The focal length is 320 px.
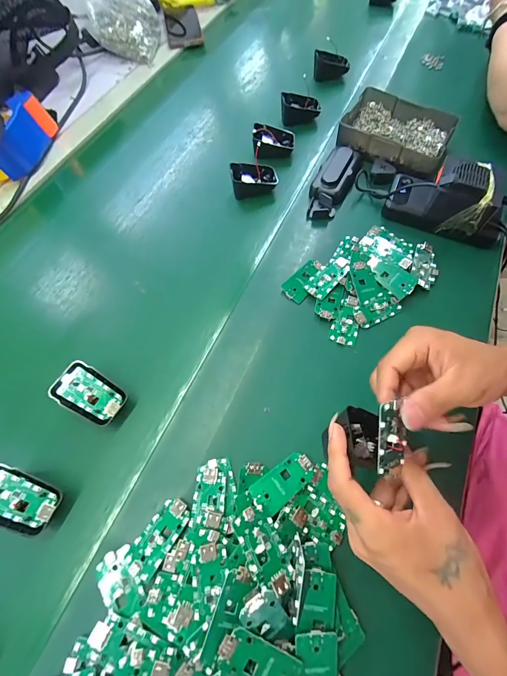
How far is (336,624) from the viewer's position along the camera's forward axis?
0.896ft

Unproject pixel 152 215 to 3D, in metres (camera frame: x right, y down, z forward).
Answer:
(-0.156, -0.194, 0.508)

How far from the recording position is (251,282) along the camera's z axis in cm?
40.9

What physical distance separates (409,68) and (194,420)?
77.6cm

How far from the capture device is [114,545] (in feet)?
1.041

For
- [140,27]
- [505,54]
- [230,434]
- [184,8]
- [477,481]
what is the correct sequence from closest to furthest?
[230,434] < [477,481] < [505,54] < [140,27] < [184,8]

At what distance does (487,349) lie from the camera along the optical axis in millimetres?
259

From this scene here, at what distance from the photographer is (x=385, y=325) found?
1.257 ft

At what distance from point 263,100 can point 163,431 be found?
0.786m

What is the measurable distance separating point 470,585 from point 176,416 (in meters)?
0.279

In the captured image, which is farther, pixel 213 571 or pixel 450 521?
pixel 213 571

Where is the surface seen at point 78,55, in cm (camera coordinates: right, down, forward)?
(-36.9, -60.4, 67.9)

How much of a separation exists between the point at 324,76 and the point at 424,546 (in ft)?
2.493

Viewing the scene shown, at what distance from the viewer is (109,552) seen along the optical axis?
312 millimetres

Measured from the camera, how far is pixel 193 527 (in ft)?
0.997

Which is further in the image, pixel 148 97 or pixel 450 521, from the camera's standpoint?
pixel 148 97

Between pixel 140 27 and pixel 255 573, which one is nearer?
pixel 255 573

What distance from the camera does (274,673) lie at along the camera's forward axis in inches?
10.06

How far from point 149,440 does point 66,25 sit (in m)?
0.802

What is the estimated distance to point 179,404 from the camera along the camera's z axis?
36.7 cm

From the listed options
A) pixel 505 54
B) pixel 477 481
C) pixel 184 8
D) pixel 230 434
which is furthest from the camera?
pixel 184 8

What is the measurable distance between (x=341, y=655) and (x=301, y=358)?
0.823 feet

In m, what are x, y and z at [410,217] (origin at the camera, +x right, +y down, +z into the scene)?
(0.222, -0.171, 0.431)
